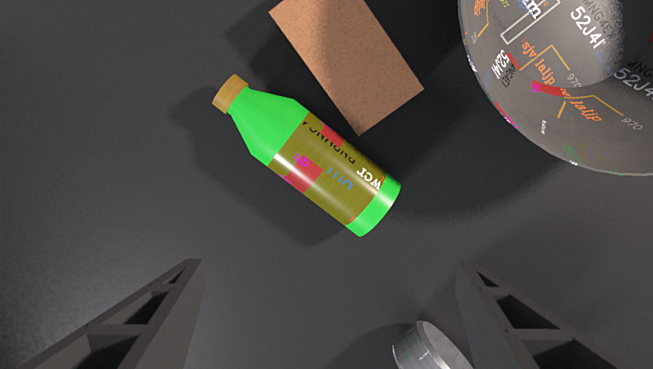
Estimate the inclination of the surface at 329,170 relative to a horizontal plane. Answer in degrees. 10°
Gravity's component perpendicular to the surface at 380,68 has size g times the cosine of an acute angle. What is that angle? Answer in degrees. 0°
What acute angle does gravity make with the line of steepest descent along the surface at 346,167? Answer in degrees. 58°
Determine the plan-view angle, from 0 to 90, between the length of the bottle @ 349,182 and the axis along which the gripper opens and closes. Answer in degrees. 38°
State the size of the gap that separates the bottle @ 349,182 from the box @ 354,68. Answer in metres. 0.009 m
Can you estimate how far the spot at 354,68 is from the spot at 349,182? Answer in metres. 0.087 m
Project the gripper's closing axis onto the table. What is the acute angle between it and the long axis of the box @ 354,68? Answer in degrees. 53°
